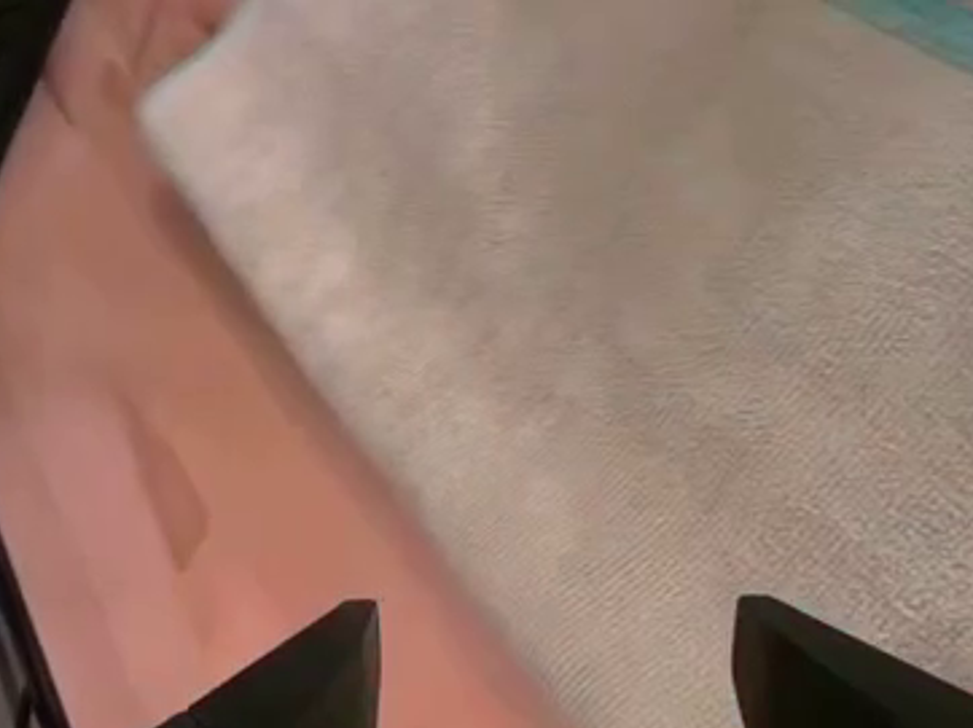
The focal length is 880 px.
The straight-line distance between the gripper tips and the mint towel near (872, 377) is 0.11 meters.
